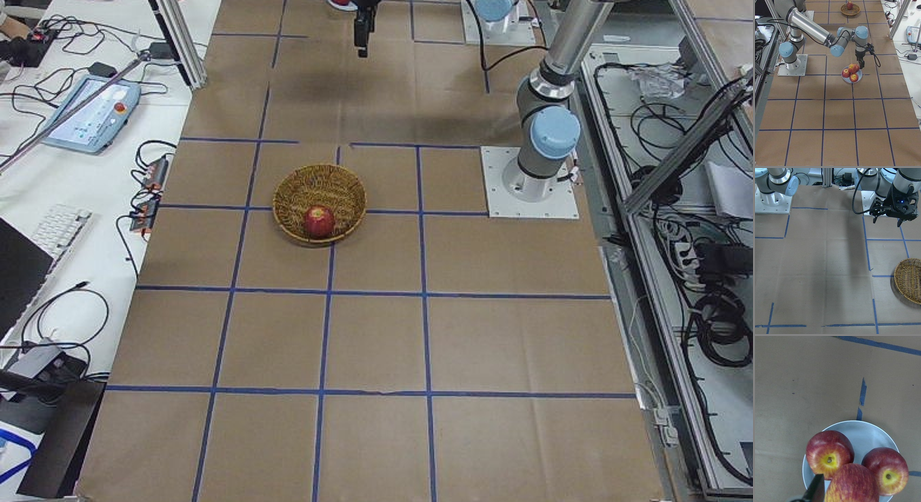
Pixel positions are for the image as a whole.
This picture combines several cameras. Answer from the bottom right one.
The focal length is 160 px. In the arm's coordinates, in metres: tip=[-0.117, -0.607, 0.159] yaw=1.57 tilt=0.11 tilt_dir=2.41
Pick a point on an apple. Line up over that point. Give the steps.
Apple: pixel (875, 491)
Spot straight below the gripper: (861, 448)
Error right in the picture: about 0.009 m
Error up in the picture: about -0.032 m
Picture right, in the arm's axes = (cos(yaw), sin(yaw)) = (cos(1.57), sin(1.57)) = (0.001, 1.000)
Picture up, in the arm's axes = (-sin(yaw), cos(yaw)) = (-1.000, 0.001)
Move = error right * picture right + error up * picture up = 0.009 * (0.001, 1.000) + (-0.032) * (-1.000, 0.001) = (0.032, 0.009) m
New position = tip + move = (-0.117, -0.607) + (0.032, 0.009) = (-0.085, -0.598) m
Distance to move = sqrt(0.032^2 + 0.009^2) = 0.033 m
Already lined up (within 0.02 m)? 0.033 >= 0.02, so no
